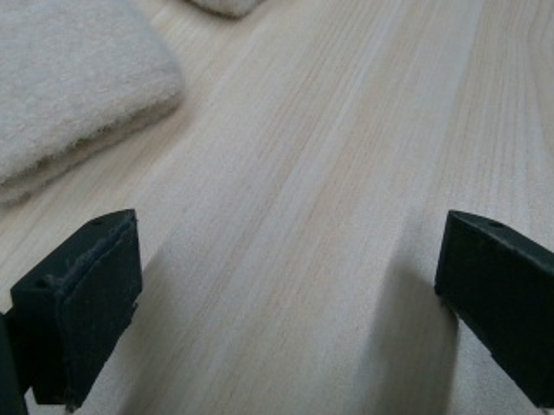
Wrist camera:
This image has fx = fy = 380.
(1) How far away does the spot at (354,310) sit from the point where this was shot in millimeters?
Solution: 101 mm.
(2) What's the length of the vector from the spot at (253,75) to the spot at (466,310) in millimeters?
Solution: 104 mm.
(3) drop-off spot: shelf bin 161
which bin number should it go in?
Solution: bin 161
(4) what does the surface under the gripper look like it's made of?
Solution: light wood or wood-effect laminate
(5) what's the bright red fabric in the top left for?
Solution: it's not red, it's beige-grey
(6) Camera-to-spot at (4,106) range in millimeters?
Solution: 102 mm.
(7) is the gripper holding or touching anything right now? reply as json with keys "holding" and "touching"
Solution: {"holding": null, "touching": null}
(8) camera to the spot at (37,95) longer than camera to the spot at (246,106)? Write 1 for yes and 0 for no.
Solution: 0
